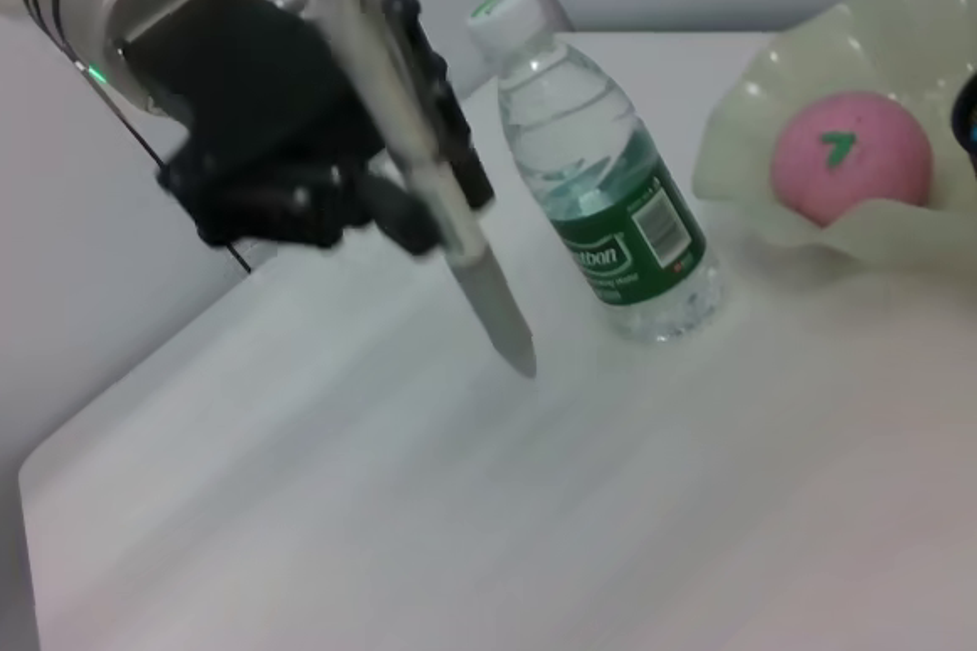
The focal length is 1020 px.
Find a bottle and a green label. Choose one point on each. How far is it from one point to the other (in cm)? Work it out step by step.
Bottle: pixel (591, 164), depth ~ 44.0 cm
Green label: pixel (643, 246), depth ~ 45.8 cm
Gap across the image ~ 4.4 cm
Depth gap = 45.8 - 44.0 = 1.8 cm
Total distance = sqrt(gap across the image**2 + depth gap**2) = sqrt(4.4**2 + 1.8**2) = 4.8 cm
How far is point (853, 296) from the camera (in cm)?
44.4
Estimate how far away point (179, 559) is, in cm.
57.8
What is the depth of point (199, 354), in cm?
80.2
